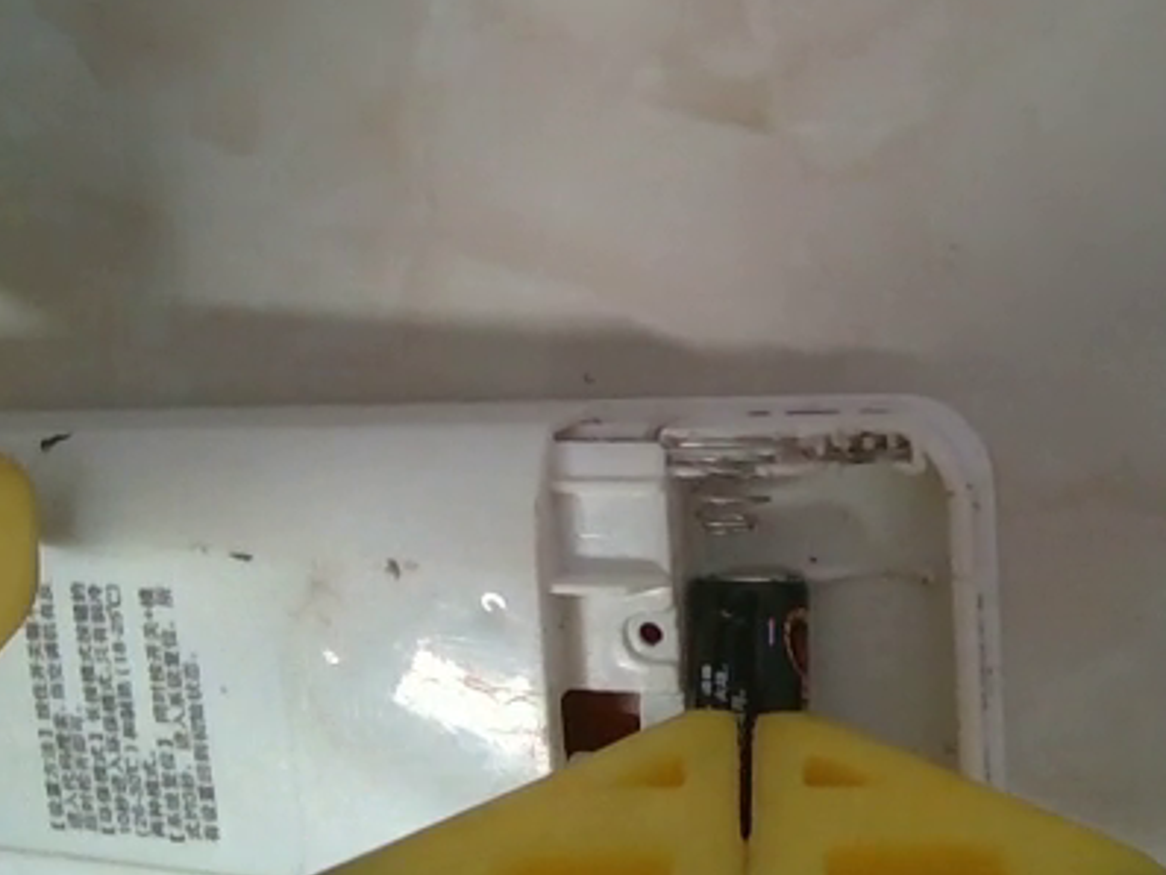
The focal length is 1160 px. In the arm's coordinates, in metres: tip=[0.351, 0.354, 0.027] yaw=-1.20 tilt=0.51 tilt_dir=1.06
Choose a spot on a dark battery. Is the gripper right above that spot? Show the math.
Dark battery: at (744, 618)
Spot straight below the gripper: (798, 699)
Error right in the image ~ -0.001 m
Error up in the image ~ 0.012 m
Image right, in the arm's axes = (cos(yaw), sin(yaw)) = (cos(-1.20), sin(-1.20)) = (0.362, -0.932)
Image up, in the arm's axes = (-sin(yaw), cos(yaw)) = (0.932, 0.362)
Move = error right * image right + error up * image up = -0.001 * (0.362, -0.932) + 0.012 * (0.932, 0.362) = (0.011, 0.005) m
New position = tip + move = (0.351, 0.354) + (0.011, 0.005) = (0.362, 0.359) m
Distance to move = sqrt(0.011**2 + 0.005**2) = 0.012 m
Lined up (within 0.02 m)? 0.012 < 0.02, so yes
